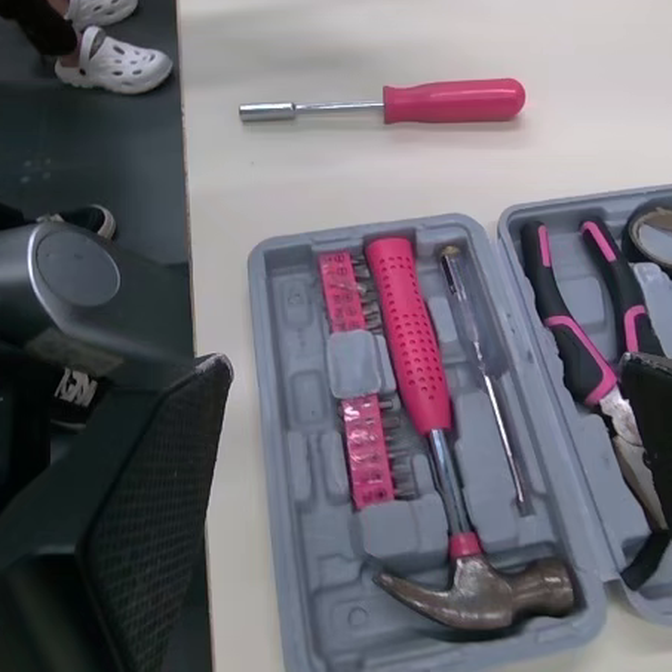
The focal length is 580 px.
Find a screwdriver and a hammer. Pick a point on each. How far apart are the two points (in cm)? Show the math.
Screwdriver: pixel (487, 100), depth ≈ 34.7 cm
Hammer: pixel (487, 598), depth ≈ 21.4 cm
Gap across the image ≈ 23.6 cm
Depth gap = 34.7 − 21.4 = 13.3 cm
Total distance = √(gap across the image² + depth gap²) = √(23.6² + 13.3²) = 27.1 cm
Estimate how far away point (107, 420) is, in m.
0.069
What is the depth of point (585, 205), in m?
0.305
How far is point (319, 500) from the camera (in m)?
0.235
